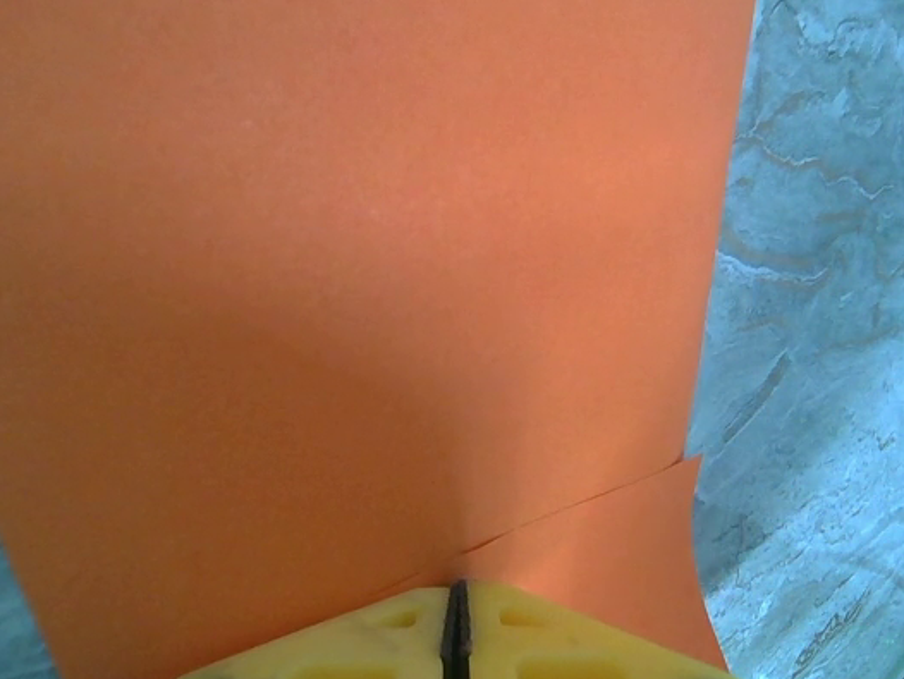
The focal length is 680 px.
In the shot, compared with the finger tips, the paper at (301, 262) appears higher.
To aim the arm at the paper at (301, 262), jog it 0.01 metres left and 0.05 metres up.
